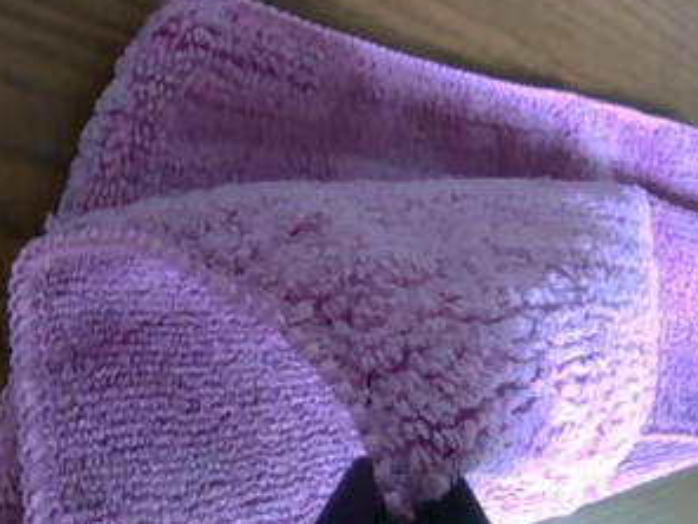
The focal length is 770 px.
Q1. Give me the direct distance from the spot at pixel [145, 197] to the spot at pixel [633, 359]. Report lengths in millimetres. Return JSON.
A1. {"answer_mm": 91}

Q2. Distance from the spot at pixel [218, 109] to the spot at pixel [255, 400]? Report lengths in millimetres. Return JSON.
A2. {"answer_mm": 54}

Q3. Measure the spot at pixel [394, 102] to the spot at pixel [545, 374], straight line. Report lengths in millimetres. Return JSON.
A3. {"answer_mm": 79}

